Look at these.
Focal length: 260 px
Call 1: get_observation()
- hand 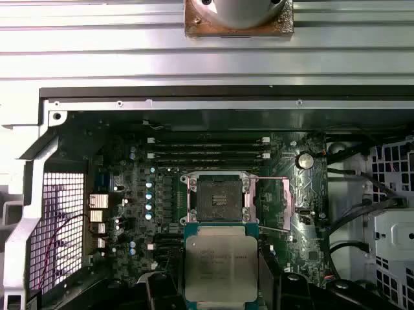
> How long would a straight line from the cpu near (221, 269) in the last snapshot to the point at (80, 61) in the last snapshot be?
35.1cm
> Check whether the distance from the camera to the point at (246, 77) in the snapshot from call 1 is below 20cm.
No
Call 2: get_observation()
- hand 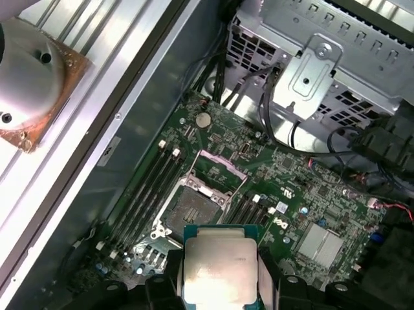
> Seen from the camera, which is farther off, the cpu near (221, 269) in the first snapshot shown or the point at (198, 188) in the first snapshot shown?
The point at (198, 188) in the first snapshot shown
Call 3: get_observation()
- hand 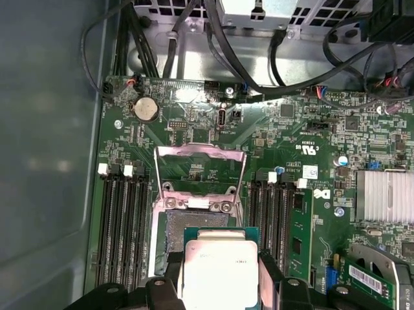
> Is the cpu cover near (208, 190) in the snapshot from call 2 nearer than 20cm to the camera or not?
No
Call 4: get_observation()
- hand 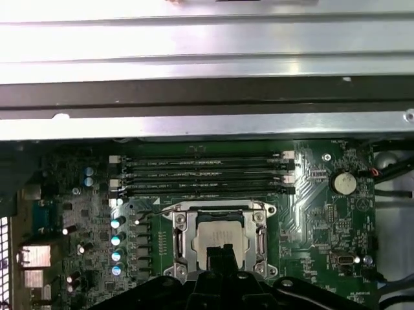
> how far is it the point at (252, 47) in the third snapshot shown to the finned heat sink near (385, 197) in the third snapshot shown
17.6cm
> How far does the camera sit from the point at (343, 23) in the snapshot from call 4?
25.8cm
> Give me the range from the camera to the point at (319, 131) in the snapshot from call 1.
33.7cm
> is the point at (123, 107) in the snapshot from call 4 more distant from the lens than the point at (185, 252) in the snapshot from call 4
No
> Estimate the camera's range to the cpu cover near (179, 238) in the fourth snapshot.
22.7cm
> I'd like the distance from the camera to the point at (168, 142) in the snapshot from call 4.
23.1cm
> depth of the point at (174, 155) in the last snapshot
23.1cm
